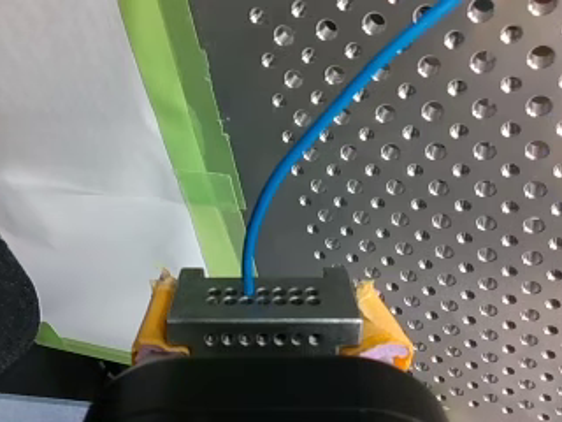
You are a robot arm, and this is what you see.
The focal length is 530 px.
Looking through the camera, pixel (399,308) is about 31.9 cm away.
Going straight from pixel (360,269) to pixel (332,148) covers 8.2 cm.
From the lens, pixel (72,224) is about 41.3 cm away.
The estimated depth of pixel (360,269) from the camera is 30.8 cm.
